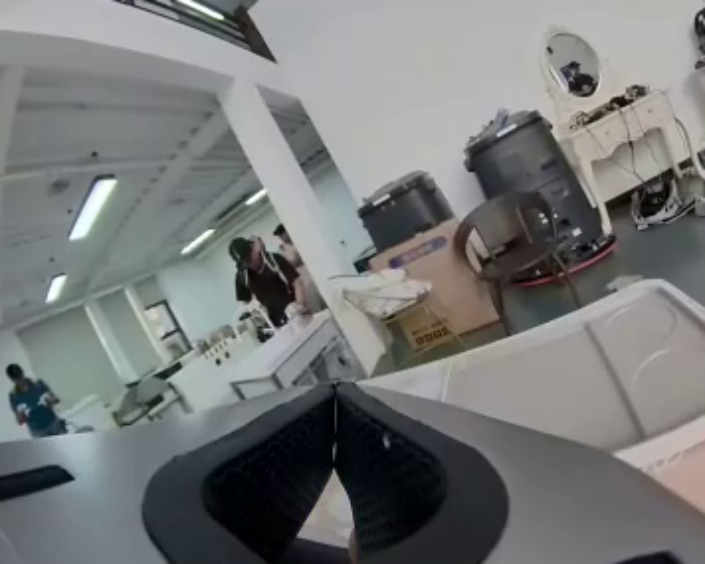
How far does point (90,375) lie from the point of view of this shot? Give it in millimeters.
around 4050 mm
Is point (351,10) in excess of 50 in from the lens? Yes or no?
yes
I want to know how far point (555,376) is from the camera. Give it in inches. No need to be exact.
around 12 in
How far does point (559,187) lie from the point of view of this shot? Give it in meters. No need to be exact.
around 1.53 m
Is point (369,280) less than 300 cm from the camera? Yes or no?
yes
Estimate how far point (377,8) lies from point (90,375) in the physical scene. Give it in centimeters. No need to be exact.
around 660 cm
